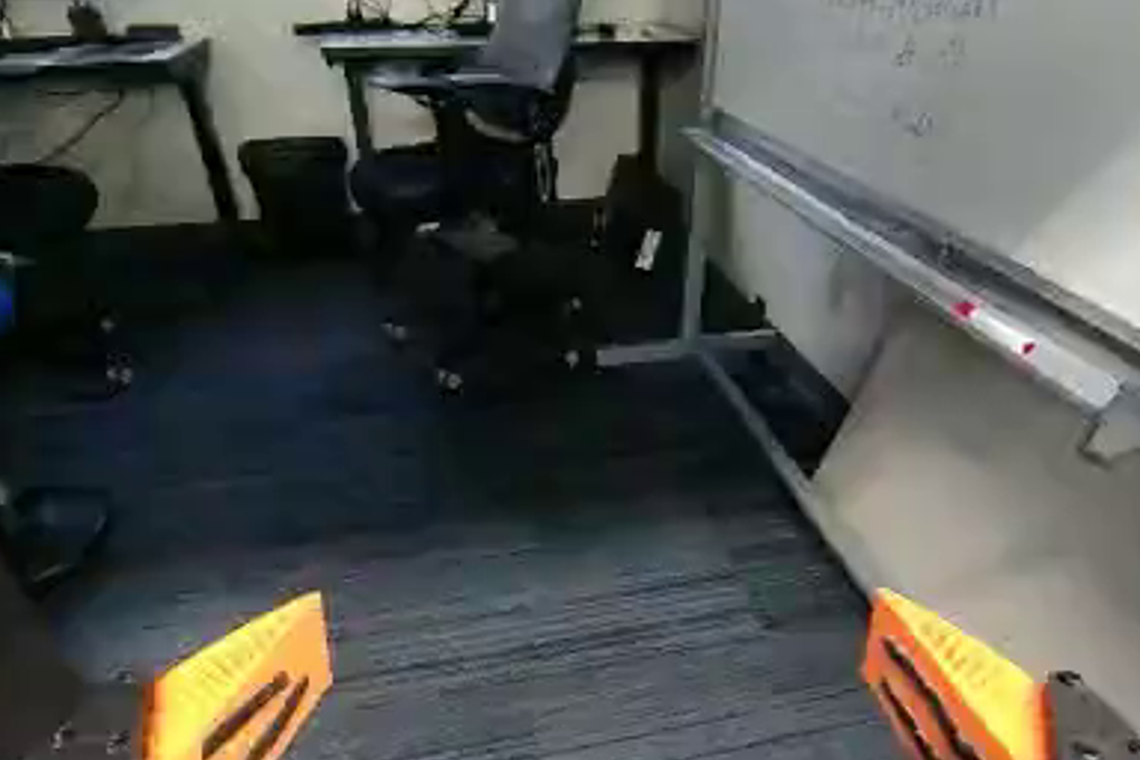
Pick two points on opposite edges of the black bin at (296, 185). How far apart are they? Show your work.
Actual size ≈ 42.8 cm
Endpoints: (292, 137), (302, 255)
Size in the image = √((302 − 292)² + (255 − 137)²) = 118 px
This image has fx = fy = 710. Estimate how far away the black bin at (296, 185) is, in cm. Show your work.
Distance = focal length × actual size / size in the image = 710 × 42.8 / 118 = 257.5 cm
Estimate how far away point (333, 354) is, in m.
2.150
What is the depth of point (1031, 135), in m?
0.786
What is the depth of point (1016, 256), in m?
0.831
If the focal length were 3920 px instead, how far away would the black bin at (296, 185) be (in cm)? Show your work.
Distance = focal length × actual size / size in the image = 3920 × 42.8 / 118 = 1421.8 cm
